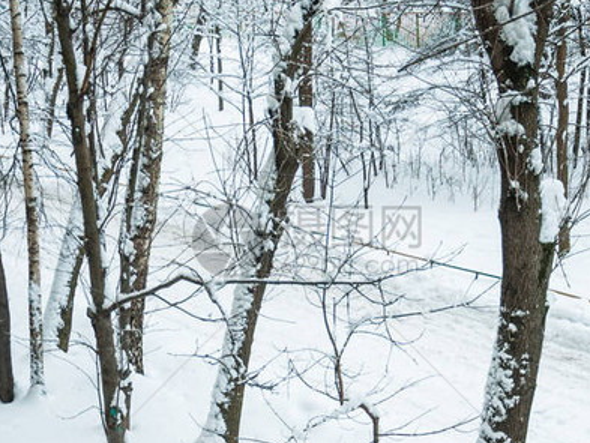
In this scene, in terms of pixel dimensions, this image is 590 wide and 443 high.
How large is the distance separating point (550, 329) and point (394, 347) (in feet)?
5.99

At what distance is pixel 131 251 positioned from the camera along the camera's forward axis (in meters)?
5.92

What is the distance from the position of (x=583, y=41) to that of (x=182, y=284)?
8163mm

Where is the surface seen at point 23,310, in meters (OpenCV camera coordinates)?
(-3.30, 1.08, 10.51)

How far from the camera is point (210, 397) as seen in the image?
326 inches

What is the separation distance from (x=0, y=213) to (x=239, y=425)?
6483 millimetres

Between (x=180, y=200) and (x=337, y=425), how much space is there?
301 centimetres

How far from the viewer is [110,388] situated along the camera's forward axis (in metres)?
4.56

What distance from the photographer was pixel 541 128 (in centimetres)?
511

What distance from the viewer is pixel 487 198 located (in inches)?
643

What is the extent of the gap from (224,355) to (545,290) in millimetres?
3296

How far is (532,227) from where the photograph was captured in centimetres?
501

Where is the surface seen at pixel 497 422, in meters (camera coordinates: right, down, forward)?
(1.24, 1.23, 5.24)

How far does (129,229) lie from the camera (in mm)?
6367

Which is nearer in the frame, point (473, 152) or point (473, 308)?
point (473, 308)

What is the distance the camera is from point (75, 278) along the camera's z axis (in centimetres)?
918

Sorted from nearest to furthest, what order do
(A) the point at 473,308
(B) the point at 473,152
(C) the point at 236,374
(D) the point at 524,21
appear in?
(D) the point at 524,21, (C) the point at 236,374, (A) the point at 473,308, (B) the point at 473,152

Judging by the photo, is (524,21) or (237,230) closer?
(524,21)

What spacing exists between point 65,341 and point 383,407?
3.46 m

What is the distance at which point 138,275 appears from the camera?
7270 mm

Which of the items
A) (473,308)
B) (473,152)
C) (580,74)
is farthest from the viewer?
(473,152)

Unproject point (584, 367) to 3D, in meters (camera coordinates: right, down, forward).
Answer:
(3.07, 1.55, 9.05)

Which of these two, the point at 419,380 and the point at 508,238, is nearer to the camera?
the point at 508,238
